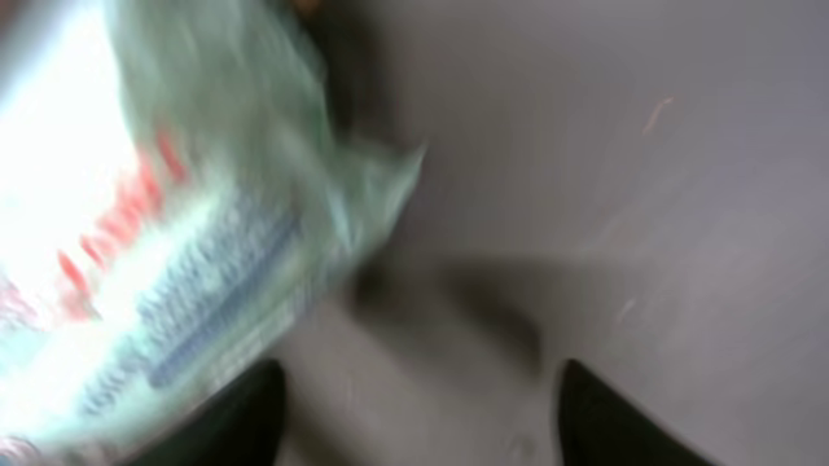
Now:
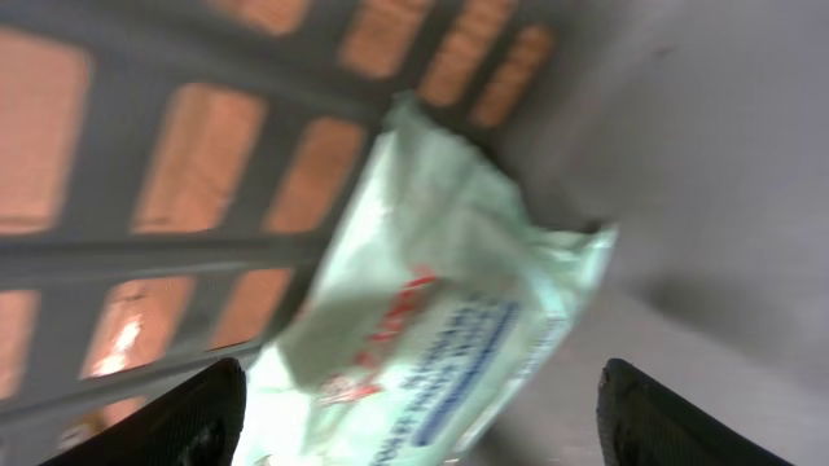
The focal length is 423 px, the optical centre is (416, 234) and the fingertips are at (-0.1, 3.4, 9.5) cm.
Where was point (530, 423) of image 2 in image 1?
[305, 360]
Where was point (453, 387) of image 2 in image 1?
[204, 316]
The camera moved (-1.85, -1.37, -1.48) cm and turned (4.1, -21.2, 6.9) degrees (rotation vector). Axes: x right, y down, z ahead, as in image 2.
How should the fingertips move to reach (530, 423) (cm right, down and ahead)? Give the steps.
Same point in image 1: (305, 360)
Lens distortion: small
Without the rotation = (305, 360) rotated by (-4.1, 21.2, -6.9) degrees = (481, 394)
Shift in x = 481 − 530 = -49 px
Pixels from centre = 481 − 416 = 65 px
Depth = (focal length × move right − pixels from centre × move ahead) / shift = (423 × (-1.85) − 65 × (-1.48)) / (-49) = (-782.55 − (-96.2)) / (-49) = -686.35 / (-49) = 14.0 cm
Right of the camera = (x − centre x) × depth / focal length = (530 − 416) × 14.0 / 423 = 3.8 cm
Down from the camera = (y − centre y) × depth / focal length = (423 − 234) × 14.0 / 423 = 6.3 cm
Offset = (right, down, depth) − fingertips = (3.8, 6.3, 14.0) − (-0.1, 3.4, 9.5) = (3.9, 2.9, 4.5) cm
Between the fingers? no
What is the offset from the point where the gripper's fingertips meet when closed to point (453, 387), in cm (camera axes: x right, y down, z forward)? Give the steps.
Same point in image 1: (204, 316)
Lens distortion: small
Without the rotation = (204, 316) rotated by (-4.1, 21.2, -6.9) degrees = (385, 352)
Shift in x = 385 − 453 = -68 px
Pixels from centre = 385 − 416 = -31 px
Depth = (focal length × move right − pixels from centre × move ahead) / shift = (423 × (-1.85) − (-31) × (-1.48)) / (-68) = (-782.55 − 45.88) / (-68) = -828.43 / (-68) = 12.2 cm
Right of the camera = (x − centre x) × depth / focal length = (453 − 416) × 12.2 / 423 = 1.1 cm
Down from the camera = (y − centre y) × depth / focal length = (387 − 234) × 12.2 / 423 = 4.4 cm
Offset = (right, down, depth) − fingertips = (1.1, 4.4, 12.2) − (-0.1, 3.4, 9.5) = (1.2, 1.0, 2.7) cm
Between the fingers? no
